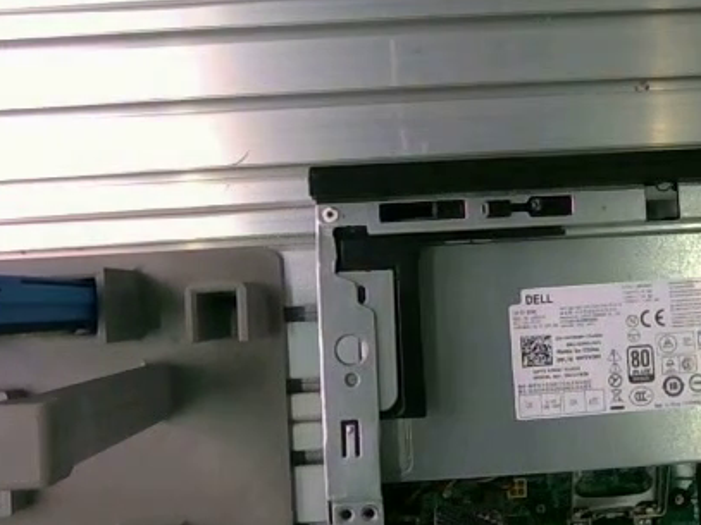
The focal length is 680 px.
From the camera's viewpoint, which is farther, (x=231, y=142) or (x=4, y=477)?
(x=231, y=142)

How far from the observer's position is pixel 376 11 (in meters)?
0.385

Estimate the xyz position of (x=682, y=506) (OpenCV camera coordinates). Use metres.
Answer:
(0.176, 0.130, 0.342)

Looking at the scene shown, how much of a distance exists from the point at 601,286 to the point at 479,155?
17.6cm

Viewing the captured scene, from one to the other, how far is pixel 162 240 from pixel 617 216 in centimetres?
26.3

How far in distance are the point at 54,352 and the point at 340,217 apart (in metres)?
0.240

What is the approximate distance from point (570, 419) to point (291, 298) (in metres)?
0.200

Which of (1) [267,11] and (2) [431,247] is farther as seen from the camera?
(1) [267,11]

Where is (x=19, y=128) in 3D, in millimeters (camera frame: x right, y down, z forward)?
(-183, -75, 401)

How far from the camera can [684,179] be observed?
0.669 feet

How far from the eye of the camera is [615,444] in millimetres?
213

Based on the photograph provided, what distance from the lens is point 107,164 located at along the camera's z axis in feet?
1.297

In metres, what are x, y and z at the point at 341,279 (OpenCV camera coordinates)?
(-0.002, 0.005, 0.209)

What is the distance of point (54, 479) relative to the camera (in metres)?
0.247

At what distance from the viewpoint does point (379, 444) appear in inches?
8.21

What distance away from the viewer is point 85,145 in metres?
0.397

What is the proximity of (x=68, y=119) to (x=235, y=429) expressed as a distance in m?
0.196

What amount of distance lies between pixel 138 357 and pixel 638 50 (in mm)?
326

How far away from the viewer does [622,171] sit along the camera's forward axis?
0.673 ft

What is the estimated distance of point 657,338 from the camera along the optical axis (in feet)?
0.697

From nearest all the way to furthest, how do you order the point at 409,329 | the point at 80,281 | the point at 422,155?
the point at 409,329, the point at 80,281, the point at 422,155

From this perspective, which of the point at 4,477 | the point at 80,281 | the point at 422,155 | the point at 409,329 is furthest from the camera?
the point at 422,155

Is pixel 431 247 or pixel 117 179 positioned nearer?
pixel 431 247
